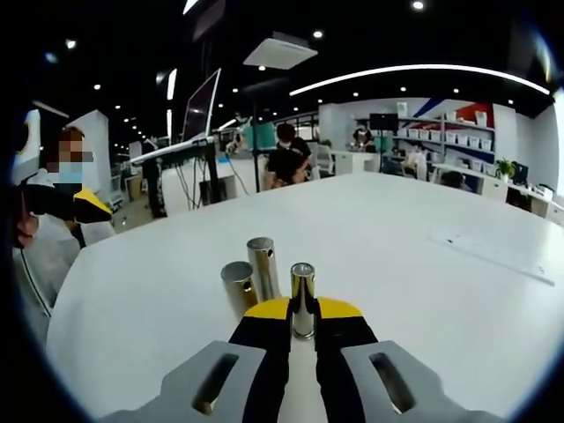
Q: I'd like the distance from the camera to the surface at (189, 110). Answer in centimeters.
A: Roughly 62.1cm from the viewpoint.
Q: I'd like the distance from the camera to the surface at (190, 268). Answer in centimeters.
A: Roughly 19.9cm from the viewpoint.
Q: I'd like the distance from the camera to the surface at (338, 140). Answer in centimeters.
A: Roughly 541.0cm from the viewpoint.
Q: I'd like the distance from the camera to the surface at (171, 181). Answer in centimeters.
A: Roughly 148.8cm from the viewpoint.
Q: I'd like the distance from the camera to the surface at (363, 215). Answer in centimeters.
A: Roughly 33.8cm from the viewpoint.
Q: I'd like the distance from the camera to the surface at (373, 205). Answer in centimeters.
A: Roughly 38.9cm from the viewpoint.
